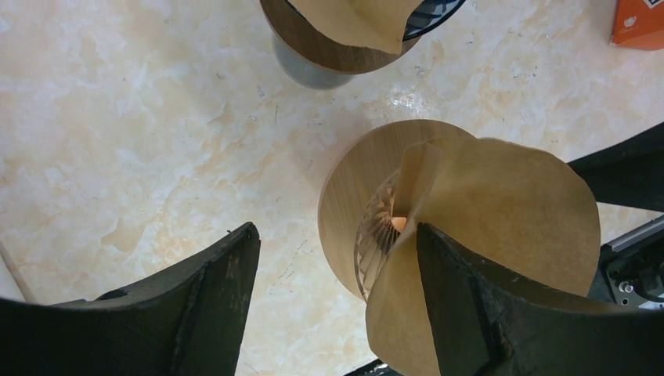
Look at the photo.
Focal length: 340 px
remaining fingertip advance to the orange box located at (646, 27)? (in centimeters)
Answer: roughly 24.0 cm
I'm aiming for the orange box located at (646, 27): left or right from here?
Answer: right
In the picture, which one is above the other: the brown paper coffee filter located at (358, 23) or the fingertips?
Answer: the brown paper coffee filter located at (358, 23)
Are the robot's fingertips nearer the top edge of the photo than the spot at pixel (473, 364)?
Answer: yes
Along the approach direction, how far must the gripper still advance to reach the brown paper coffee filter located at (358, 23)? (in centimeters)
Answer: roughly 3.6 cm
